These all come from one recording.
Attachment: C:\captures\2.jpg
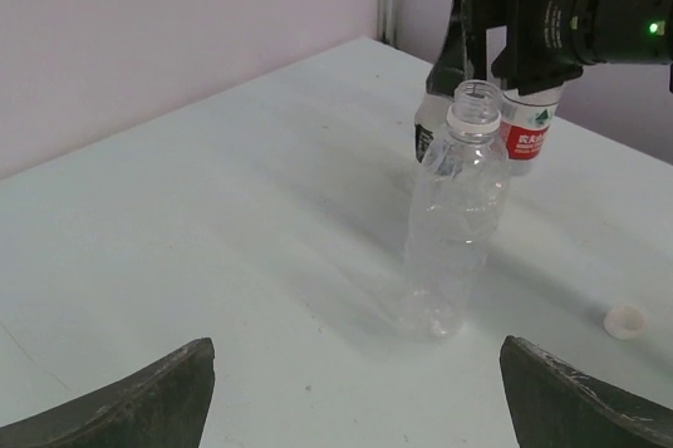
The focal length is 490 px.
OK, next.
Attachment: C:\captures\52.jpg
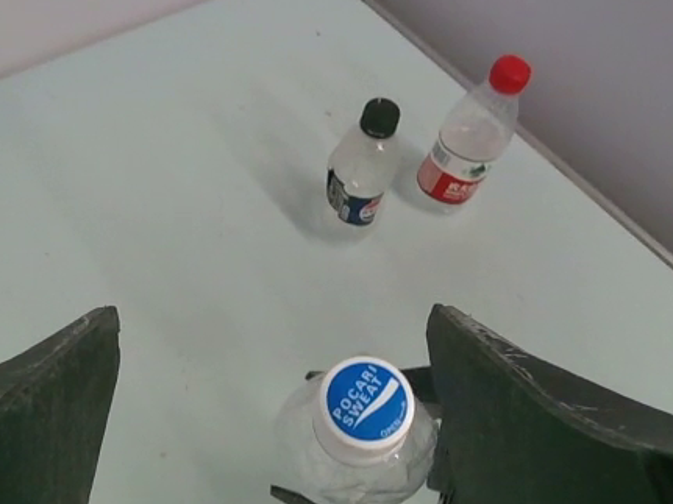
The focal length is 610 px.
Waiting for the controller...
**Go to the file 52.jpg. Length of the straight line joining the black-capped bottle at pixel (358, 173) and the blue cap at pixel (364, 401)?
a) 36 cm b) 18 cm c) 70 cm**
a) 36 cm

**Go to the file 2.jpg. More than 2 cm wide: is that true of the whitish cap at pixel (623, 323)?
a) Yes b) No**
a) Yes

